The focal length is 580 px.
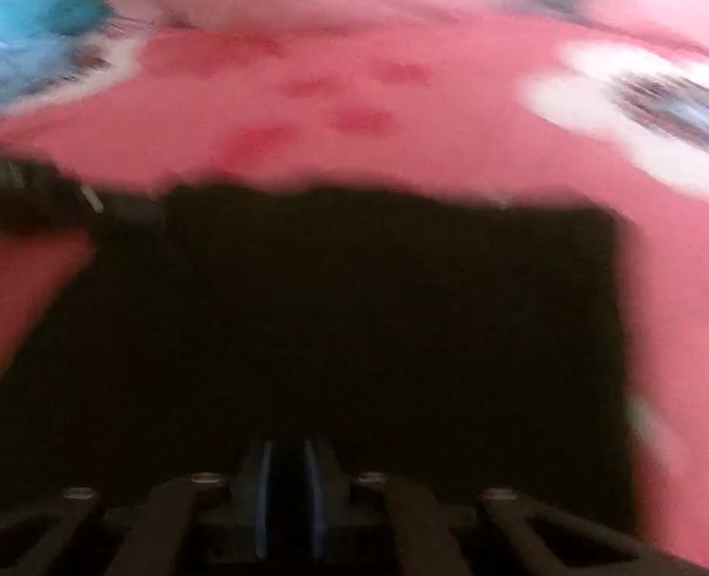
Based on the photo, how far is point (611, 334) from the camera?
0.683 ft

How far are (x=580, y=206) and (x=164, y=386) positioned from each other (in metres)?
0.21

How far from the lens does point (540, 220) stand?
0.27 m

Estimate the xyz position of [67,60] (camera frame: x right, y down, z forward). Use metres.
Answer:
(-0.319, -0.269, 0.581)

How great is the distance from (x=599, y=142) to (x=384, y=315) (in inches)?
8.40

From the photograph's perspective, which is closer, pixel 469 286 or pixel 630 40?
pixel 469 286

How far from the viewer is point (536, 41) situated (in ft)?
1.59

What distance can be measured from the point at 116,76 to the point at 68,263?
1.133ft

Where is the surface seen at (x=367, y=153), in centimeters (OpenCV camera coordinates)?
(0.9, -8.1, 34.6)

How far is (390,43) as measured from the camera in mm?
502

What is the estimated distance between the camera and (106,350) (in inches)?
8.83

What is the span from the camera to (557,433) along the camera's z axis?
7.06 inches

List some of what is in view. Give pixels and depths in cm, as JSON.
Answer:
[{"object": "dark rectangle", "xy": [352, 322], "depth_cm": 22.4}]

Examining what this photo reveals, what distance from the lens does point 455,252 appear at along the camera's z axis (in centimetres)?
24.9

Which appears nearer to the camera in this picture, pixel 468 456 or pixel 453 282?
pixel 468 456

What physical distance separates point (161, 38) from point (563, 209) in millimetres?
515

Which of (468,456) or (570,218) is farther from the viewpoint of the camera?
(570,218)

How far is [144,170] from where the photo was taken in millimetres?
354
